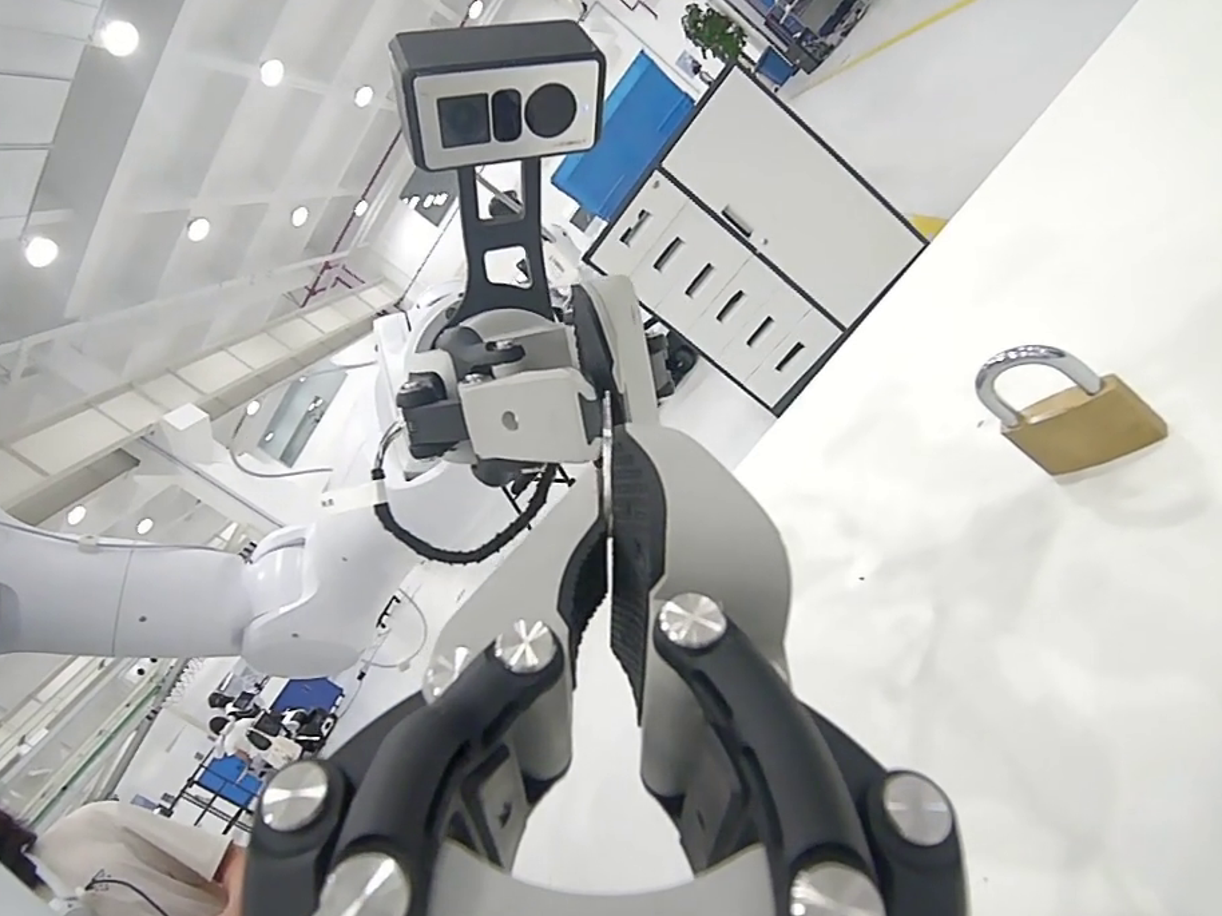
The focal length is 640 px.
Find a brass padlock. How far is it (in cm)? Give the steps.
Pixel: (1094, 421)
Edges: (1028, 455), (1095, 375)
Apparent span = sqrt((1095 - 1028)^2 + (455 - 375)^2) = 104 px
Actual span: about 4.0 cm
Depth = focal length * actual span / apparent span = 640 * 4.0 / 104 = 24.6 cm
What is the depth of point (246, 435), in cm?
566.4
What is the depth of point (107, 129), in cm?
341.8
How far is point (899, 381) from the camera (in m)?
0.404
